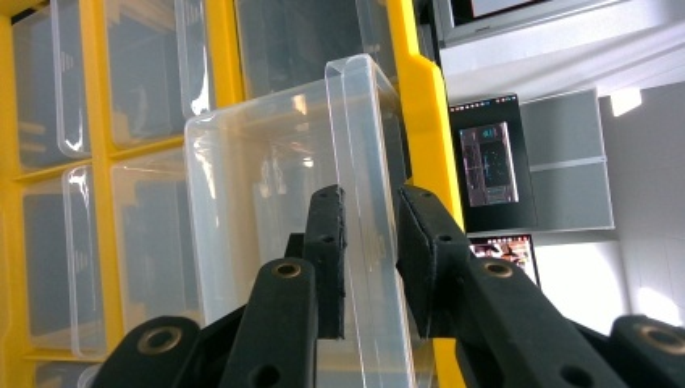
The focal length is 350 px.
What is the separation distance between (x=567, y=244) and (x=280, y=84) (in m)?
2.944

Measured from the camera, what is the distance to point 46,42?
24.1 centimetres

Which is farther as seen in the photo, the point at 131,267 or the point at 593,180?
the point at 593,180

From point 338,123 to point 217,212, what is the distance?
0.086m

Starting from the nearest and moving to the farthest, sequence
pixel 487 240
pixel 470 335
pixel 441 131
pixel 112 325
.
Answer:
pixel 470 335 < pixel 441 131 < pixel 112 325 < pixel 487 240

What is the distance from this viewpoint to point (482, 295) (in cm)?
6.5

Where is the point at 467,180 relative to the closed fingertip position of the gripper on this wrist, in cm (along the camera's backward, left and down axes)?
(-152.3, -58.0, -7.0)

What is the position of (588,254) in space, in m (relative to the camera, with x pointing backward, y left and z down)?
(-2.529, -1.796, 0.442)

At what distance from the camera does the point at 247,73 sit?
0.601 ft

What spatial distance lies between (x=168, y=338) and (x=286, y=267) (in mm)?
25

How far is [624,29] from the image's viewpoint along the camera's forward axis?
114.7 cm

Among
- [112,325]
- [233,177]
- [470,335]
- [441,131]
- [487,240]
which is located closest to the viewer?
[470,335]

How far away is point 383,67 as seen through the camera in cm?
14.8

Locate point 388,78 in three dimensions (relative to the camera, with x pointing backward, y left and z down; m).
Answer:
(-0.146, -0.020, -0.048)

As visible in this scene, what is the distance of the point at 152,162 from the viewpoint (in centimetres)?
20.1

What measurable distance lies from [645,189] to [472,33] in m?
2.008

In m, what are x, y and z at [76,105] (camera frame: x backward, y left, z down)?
(-0.213, 0.162, -0.054)

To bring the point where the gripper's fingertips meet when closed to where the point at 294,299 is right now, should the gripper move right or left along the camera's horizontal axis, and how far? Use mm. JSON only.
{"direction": "left", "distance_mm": 17}

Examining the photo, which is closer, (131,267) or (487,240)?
(131,267)

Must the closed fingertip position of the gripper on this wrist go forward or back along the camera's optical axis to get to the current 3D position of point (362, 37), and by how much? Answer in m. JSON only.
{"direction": "forward", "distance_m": 0.038}

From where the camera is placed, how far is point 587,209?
5.559 ft

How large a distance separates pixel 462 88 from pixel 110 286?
146.3cm

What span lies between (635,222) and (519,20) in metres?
2.019

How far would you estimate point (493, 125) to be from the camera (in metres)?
1.585

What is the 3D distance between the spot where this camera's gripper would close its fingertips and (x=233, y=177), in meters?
0.087

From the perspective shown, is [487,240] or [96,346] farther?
[487,240]

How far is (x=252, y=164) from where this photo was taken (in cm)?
17.3
